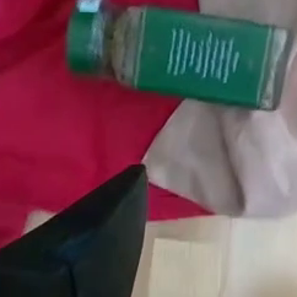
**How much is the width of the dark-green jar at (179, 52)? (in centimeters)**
4.1 centimeters.

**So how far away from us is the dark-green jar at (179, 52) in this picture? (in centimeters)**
19.4 centimeters.

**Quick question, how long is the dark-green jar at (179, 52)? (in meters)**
0.108 meters.

